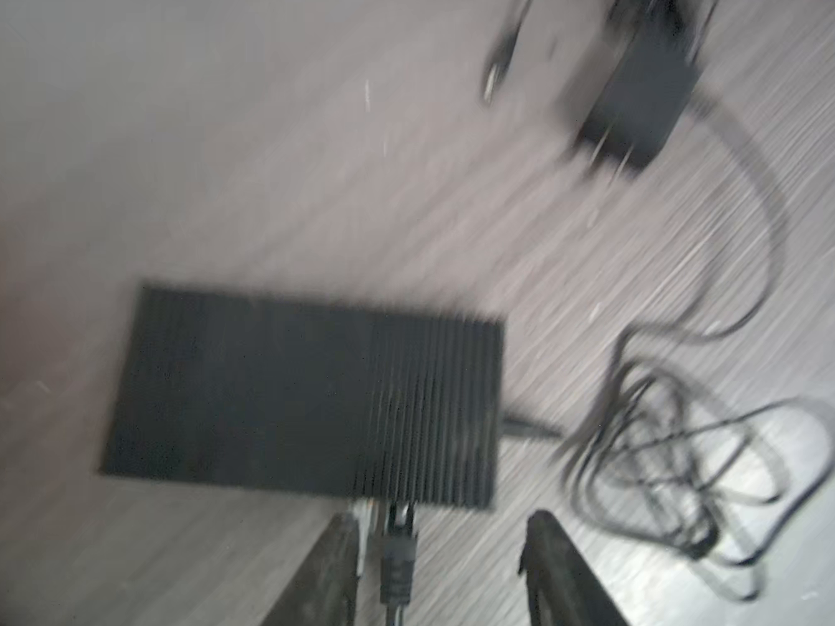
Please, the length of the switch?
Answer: About 0.137 metres
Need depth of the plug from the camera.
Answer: About 0.150 metres
